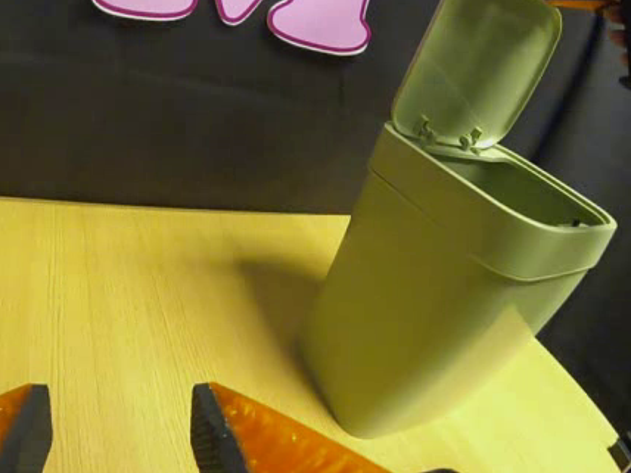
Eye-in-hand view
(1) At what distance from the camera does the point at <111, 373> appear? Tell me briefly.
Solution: The camera is 0.390 m from the point at <111, 373>.
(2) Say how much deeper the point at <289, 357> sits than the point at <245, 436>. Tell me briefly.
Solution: Around 0.381 m, I think.
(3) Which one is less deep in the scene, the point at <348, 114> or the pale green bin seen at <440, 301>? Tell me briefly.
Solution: The pale green bin seen at <440, 301> is nearer the lens.
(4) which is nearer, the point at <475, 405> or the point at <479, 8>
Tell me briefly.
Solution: The point at <479, 8>, by the look of it.
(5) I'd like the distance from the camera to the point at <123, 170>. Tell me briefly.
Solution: Maybe 0.570 m.
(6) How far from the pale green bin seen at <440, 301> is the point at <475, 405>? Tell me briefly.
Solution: Close to 0.270 m.
